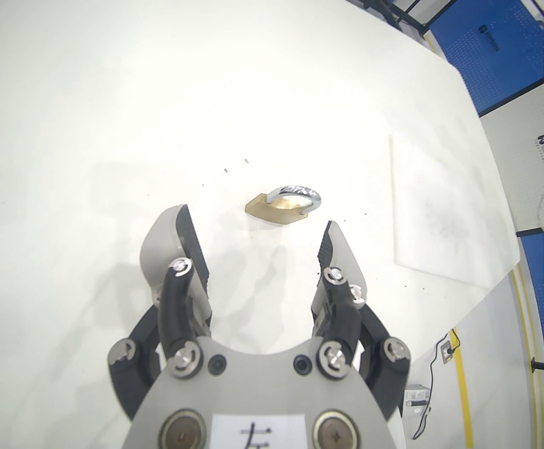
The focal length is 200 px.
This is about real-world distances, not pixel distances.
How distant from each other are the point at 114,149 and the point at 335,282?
174 mm

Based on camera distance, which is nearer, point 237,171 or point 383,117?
point 237,171

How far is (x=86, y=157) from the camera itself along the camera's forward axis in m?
0.138

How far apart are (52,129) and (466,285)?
550mm

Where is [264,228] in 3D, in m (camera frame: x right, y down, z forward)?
(0.000, 0.004, 0.185)

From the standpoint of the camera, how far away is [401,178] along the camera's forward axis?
0.946 feet

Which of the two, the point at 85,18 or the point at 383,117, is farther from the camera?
the point at 383,117

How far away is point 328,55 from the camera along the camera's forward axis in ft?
0.916

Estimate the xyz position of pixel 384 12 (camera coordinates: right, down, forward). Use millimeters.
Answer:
(1174, -2082, 1790)

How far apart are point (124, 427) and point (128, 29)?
0.311m

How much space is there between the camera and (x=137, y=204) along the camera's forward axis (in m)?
0.146

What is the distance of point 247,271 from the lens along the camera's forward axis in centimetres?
17.1

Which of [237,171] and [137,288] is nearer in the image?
[137,288]

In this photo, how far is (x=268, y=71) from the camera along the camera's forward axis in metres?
0.224

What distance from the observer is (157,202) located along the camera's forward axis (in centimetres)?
15.2

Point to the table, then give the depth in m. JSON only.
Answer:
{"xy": [128, 106], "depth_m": 0.155}

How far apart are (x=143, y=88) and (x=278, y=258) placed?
0.607 ft

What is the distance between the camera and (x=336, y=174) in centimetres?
23.6
